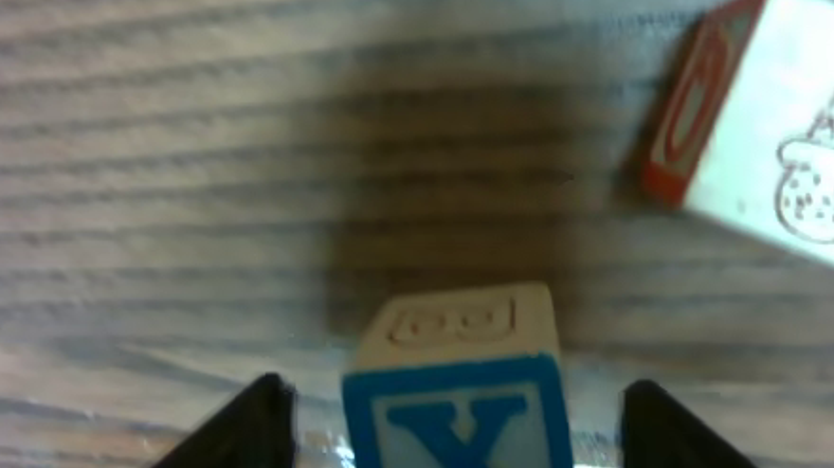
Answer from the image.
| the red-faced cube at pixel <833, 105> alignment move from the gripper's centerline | 43 mm right and 50 mm up |
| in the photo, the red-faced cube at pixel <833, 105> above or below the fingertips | above |
